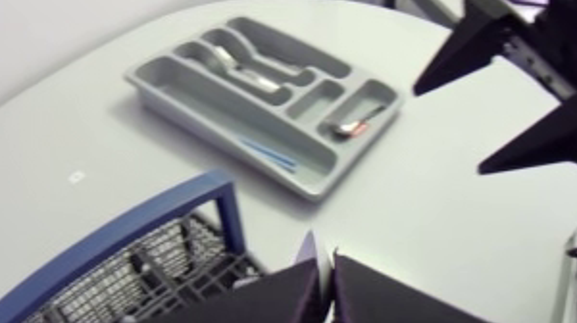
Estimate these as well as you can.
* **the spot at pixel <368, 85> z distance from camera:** 699mm.
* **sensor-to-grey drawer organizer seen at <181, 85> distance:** 686mm.
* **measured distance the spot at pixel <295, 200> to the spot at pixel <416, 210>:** 158mm.
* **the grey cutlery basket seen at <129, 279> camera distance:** 324mm.
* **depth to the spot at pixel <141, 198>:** 529mm.
